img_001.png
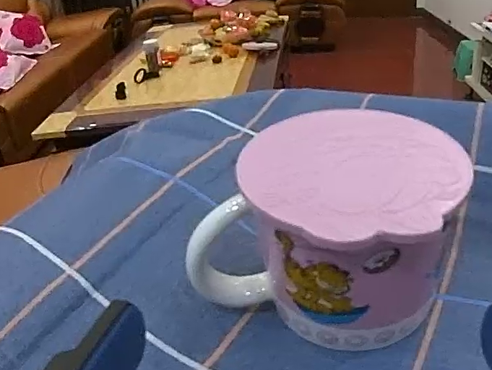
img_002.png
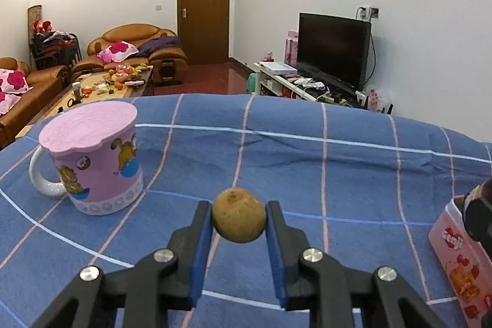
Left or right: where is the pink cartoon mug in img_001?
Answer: right
